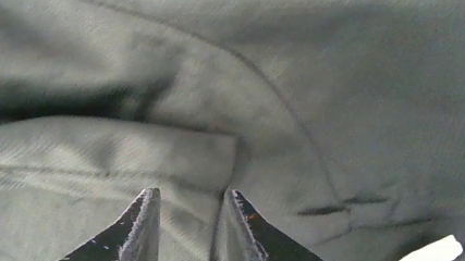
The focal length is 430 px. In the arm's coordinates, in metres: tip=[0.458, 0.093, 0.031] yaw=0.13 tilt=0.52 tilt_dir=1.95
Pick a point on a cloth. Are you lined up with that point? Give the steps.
Cloth: at (311, 45)
Spot straight below the gripper: (194, 186)
Offset right in the image ≈ 0.038 m
Offset up in the image ≈ 0.051 m
Image right, in the arm's axes = (cos(yaw), sin(yaw)) = (cos(0.13), sin(0.13)) = (0.992, 0.130)
Image up, in the arm's axes = (-sin(yaw), cos(yaw)) = (-0.130, 0.992)
Move = offset right * image right + offset up * image up = 0.038 * (0.992, 0.130) + 0.051 * (-0.130, 0.992) = (0.031, 0.056) m
Target = tip + move = (0.458, 0.093) + (0.031, 0.056) = (0.489, 0.149) m
Distance to move = sqrt(0.031^2 + 0.056^2) = 0.064 m
Lined up (within 0.02 m)? 0.064 >= 0.02, so no
